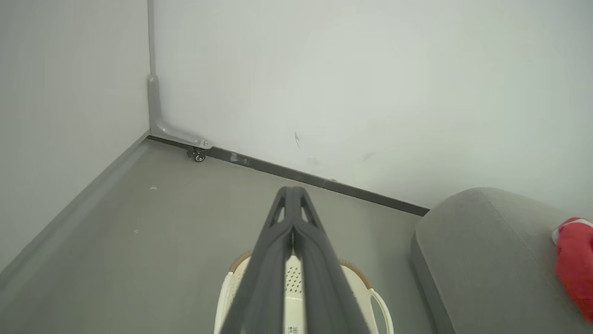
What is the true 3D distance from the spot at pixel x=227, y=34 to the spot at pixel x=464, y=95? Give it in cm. 73.7 centimetres.
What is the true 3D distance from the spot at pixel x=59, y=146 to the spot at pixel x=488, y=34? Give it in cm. 106.5 centimetres.
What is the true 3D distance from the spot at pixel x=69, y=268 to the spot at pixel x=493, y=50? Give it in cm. 118.7 centimetres.
